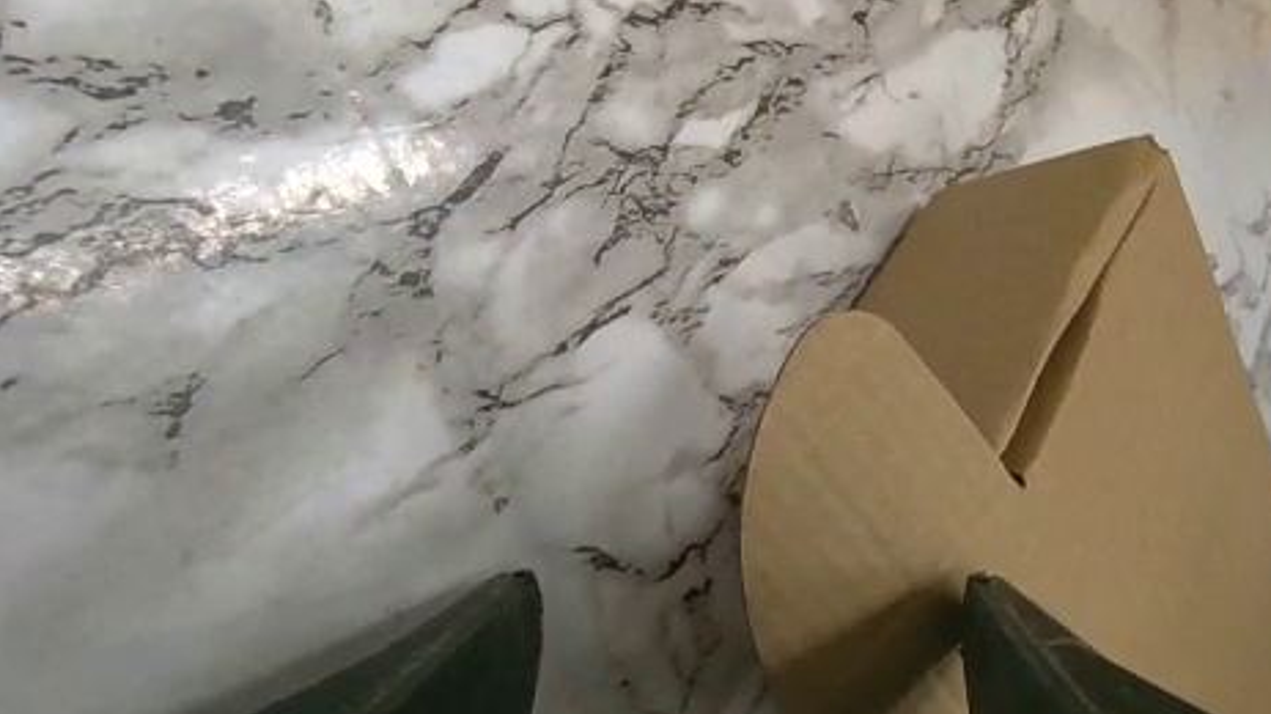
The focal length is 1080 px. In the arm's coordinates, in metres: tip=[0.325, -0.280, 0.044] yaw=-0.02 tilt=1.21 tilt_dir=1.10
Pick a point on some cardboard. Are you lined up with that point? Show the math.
Cardboard: at (1025, 410)
Where the gripper would land if it went straight down: (746, 599)
Error right in the image ≈ 0.036 m
Error up in the image ≈ 0.029 m
Image right, in the arm's axes = (cos(yaw), sin(yaw)) = (cos(-0.02), sin(-0.02)) = (1.000, -0.020)
Image up, in the arm's axes = (-sin(yaw), cos(yaw)) = (0.020, 1.000)
Move = error right × image right + error up × image up = 0.036 × (1.000, -0.020) + 0.029 × (0.020, 1.000) = (0.037, 0.028) m
New position = tip + move = (0.325, -0.280) + (0.037, 0.028) = (0.362, -0.252) m
Distance to move = √(0.037² + 0.028²) = 0.046 m
Lined up (within 0.02 m)? 0.046 ≥ 0.02, so no
